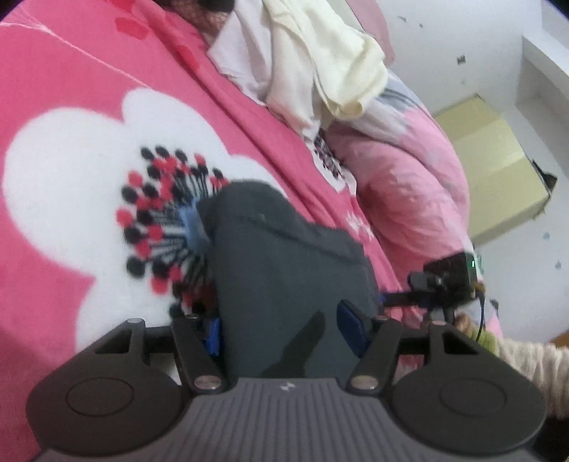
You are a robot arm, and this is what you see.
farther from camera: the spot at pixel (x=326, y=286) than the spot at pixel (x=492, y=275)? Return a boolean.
false
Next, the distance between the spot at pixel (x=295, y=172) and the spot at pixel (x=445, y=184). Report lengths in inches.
19.1 inches
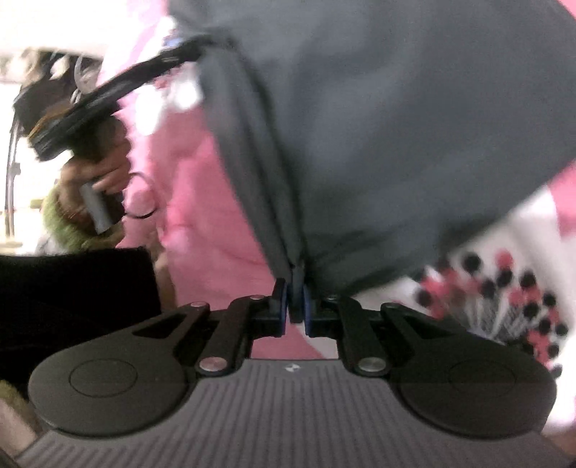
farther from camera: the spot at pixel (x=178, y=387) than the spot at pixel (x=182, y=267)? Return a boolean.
false
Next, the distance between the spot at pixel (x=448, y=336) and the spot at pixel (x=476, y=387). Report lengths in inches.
0.9 inches
